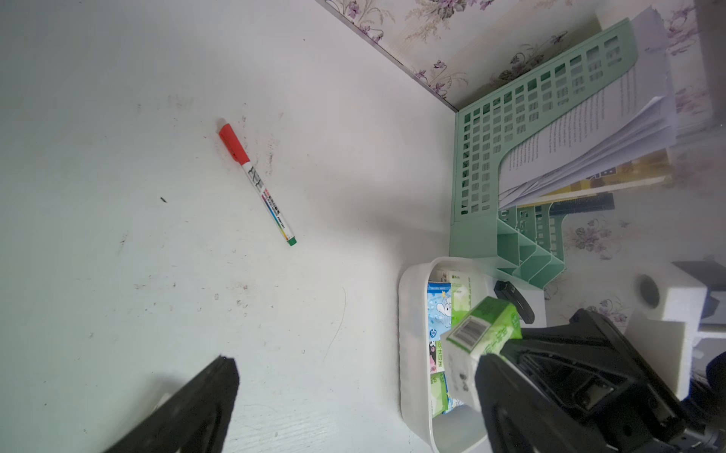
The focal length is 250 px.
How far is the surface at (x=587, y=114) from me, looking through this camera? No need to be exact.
370 mm
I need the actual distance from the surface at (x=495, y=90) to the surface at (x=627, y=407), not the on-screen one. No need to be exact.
512 mm
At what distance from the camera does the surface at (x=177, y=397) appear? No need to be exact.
72 mm
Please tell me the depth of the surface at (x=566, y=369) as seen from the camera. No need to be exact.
209 mm
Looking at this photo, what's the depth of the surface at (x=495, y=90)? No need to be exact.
518 mm
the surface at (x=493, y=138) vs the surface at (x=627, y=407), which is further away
the surface at (x=493, y=138)
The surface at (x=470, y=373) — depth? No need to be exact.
192 mm
